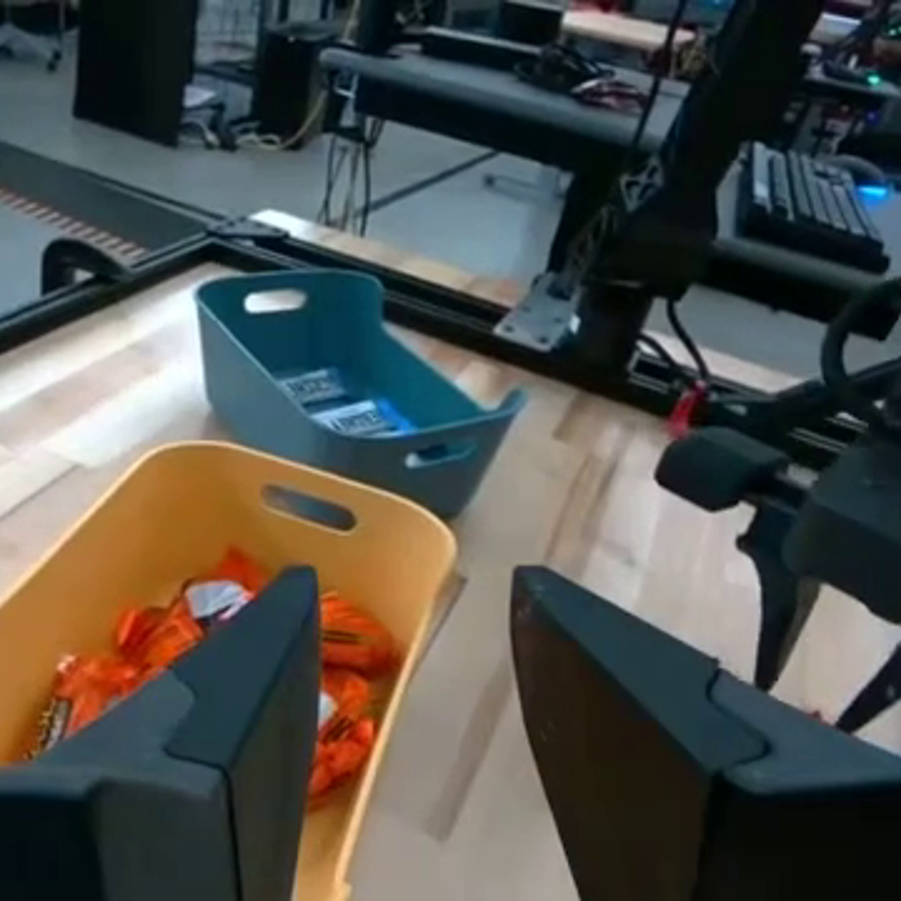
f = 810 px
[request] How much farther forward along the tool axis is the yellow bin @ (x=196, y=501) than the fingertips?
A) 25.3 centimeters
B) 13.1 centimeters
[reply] A
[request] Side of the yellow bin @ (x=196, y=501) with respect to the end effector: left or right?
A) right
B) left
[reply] B
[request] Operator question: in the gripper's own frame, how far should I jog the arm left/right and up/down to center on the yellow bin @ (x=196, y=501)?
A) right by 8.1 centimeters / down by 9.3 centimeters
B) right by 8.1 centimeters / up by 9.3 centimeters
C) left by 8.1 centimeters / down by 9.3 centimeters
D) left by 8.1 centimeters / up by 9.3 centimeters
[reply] C
